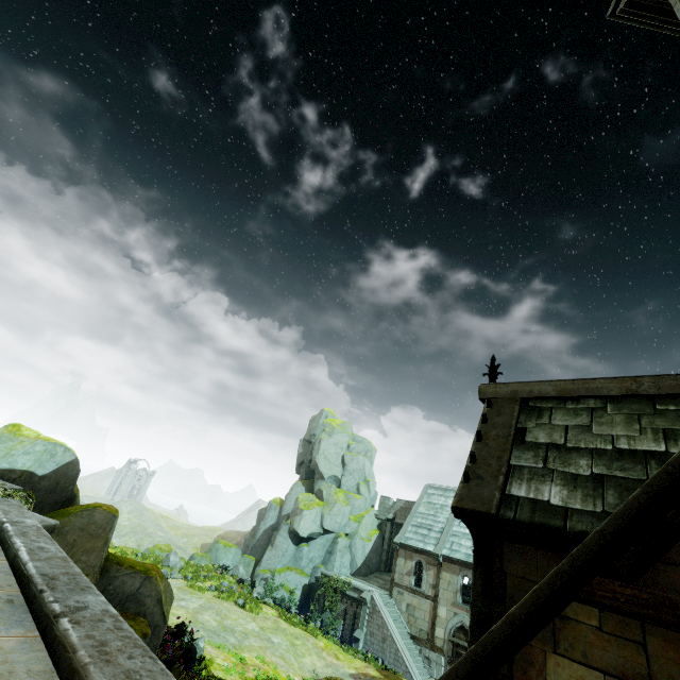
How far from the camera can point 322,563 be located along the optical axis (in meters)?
32.9

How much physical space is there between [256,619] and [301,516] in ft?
37.0

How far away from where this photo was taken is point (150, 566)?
13.1 m

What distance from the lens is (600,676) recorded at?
3.88 metres

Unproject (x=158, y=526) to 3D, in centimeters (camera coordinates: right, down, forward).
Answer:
(-3513, 3616, 6594)

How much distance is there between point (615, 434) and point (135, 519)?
7844 centimetres

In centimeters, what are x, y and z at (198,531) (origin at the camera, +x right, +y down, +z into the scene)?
(-2866, 3874, 6869)

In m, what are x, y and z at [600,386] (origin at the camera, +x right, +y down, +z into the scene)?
(5.31, 0.94, 6.92)

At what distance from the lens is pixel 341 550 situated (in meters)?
33.0

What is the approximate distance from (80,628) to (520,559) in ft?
19.3

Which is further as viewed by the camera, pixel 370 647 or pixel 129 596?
pixel 370 647

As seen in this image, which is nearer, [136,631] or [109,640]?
[109,640]

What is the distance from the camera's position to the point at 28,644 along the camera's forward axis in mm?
3135

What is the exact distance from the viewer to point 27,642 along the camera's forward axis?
3.16 m

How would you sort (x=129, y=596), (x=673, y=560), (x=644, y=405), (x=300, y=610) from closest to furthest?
(x=673, y=560)
(x=644, y=405)
(x=129, y=596)
(x=300, y=610)

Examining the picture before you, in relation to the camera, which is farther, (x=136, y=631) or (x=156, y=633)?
(x=156, y=633)

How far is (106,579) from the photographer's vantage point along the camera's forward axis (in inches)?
452

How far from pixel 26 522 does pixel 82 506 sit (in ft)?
23.0

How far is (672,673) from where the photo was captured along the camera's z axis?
3605 millimetres

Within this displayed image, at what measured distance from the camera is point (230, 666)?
51.0ft

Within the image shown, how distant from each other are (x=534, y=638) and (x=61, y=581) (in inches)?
234

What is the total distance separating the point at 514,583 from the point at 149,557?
32929 mm

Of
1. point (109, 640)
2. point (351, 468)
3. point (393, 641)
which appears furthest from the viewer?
point (351, 468)
